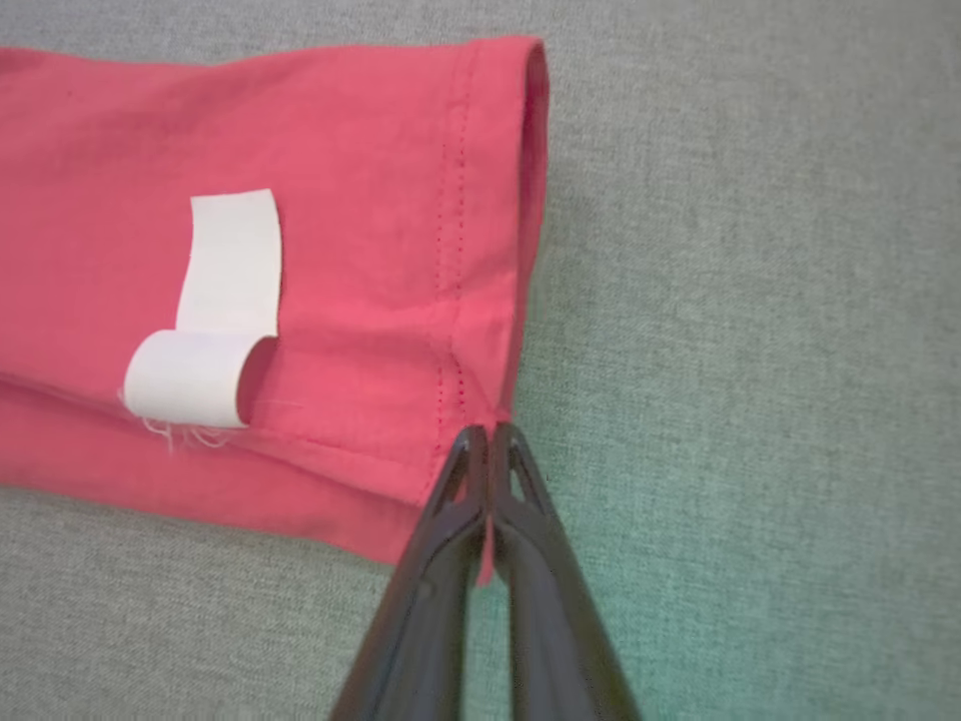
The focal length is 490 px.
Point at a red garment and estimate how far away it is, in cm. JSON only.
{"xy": [30, 158], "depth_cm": 13.8}
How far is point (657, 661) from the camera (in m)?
0.12
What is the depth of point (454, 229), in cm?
11.5
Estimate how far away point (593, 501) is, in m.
0.12
